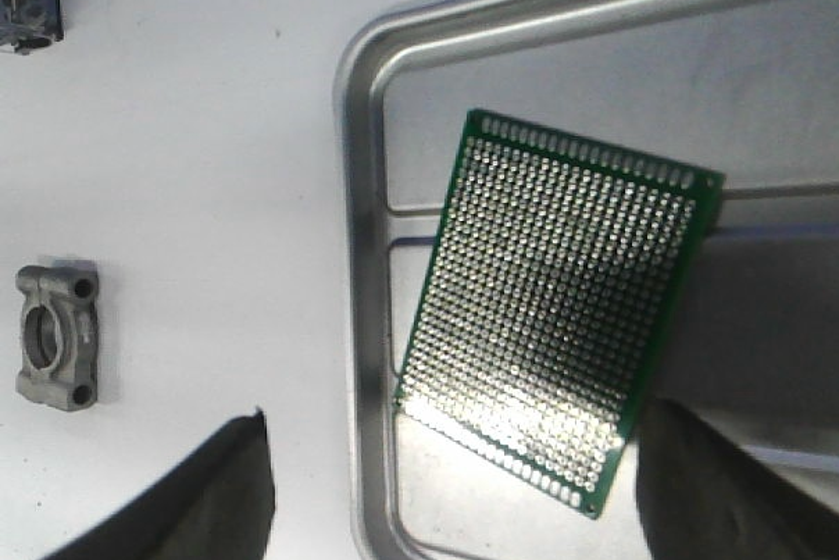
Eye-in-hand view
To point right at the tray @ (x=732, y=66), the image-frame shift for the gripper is up.
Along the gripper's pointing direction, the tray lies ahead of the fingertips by 0.04 metres.
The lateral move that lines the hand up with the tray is 0.06 metres to the right.
